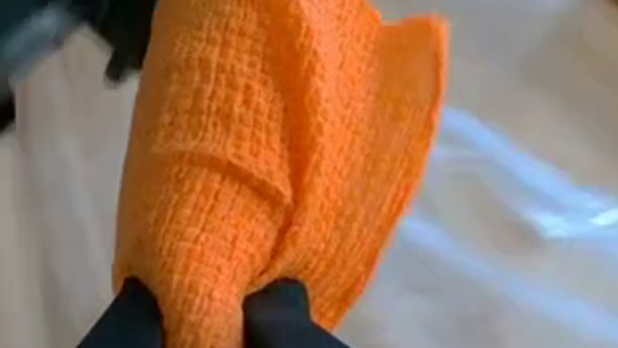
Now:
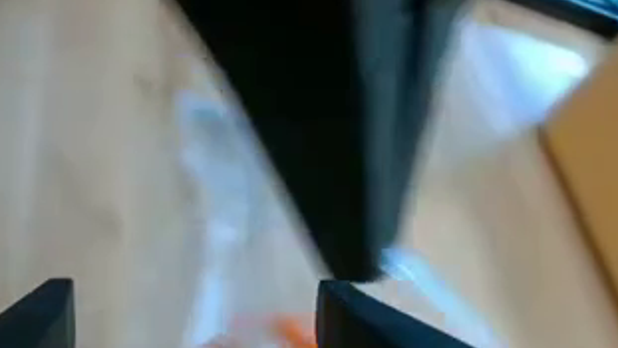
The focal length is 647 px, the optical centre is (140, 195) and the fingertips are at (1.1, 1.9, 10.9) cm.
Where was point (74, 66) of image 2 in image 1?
[107, 162]
